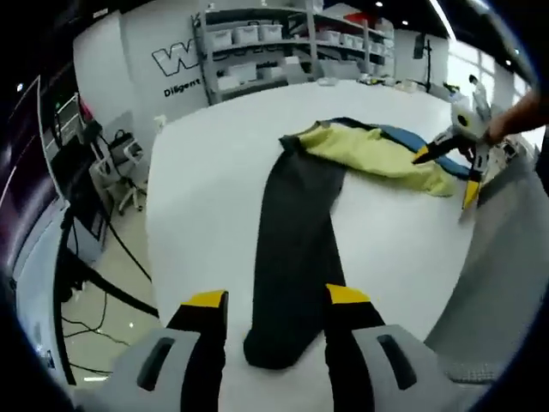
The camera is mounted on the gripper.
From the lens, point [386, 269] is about 0.172 m away.
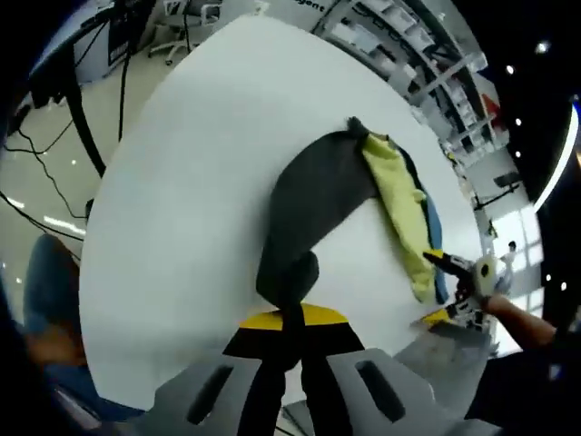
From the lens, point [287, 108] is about 0.263 m away.
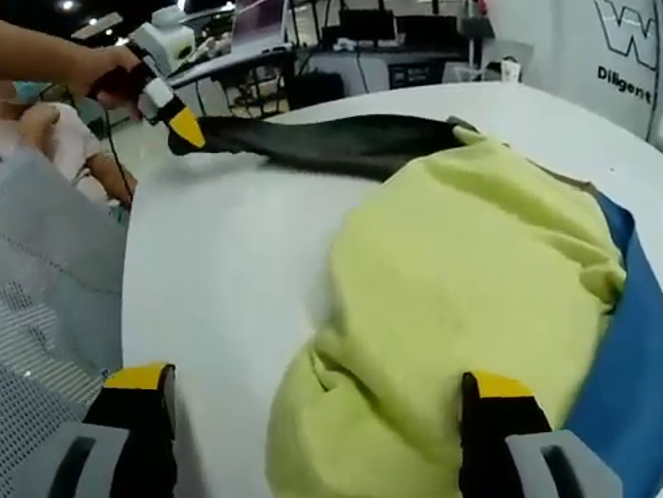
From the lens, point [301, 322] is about 0.155 m away.
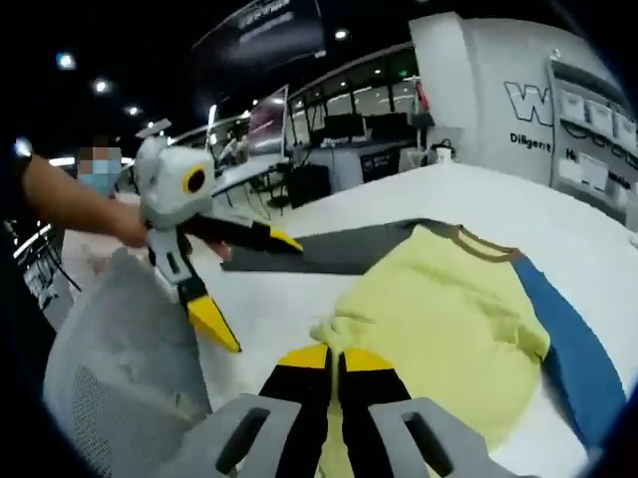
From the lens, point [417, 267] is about 0.253 m away.
